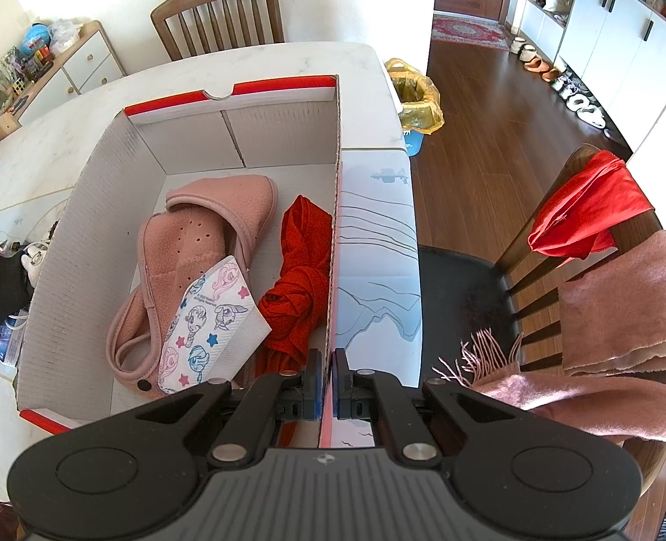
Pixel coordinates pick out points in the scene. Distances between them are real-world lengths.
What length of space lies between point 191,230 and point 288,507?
9.32 inches

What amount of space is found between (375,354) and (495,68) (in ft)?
7.50

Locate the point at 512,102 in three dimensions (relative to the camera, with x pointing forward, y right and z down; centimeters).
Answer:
(150.0, 105.0, -98.8)

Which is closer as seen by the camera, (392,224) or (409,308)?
(409,308)

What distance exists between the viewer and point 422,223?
1.16 meters

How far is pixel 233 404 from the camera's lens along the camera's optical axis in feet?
0.26

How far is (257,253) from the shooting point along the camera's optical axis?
0.29 metres

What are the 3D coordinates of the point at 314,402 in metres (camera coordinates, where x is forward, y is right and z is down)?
(0.089, -0.005, 0.038)

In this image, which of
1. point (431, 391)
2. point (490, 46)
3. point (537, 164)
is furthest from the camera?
point (490, 46)

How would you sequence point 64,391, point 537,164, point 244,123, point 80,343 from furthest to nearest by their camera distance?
point 537,164
point 244,123
point 80,343
point 64,391

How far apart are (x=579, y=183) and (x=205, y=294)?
0.46 metres

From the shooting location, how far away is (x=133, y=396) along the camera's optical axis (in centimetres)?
23.2

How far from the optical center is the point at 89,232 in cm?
22.1

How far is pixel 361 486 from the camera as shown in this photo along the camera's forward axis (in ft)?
0.15

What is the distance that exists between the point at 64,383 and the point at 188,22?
124.2cm

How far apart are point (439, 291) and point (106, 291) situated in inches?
21.34

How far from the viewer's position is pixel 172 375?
210 mm

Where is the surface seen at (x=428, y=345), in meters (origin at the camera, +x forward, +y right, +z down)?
(0.552, 0.171, 0.133)

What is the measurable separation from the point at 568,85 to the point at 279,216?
2.34 m

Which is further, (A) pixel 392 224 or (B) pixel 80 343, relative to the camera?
(A) pixel 392 224

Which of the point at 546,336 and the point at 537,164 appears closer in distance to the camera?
the point at 546,336

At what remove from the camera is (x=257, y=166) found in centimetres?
32.5

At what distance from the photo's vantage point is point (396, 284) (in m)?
0.27
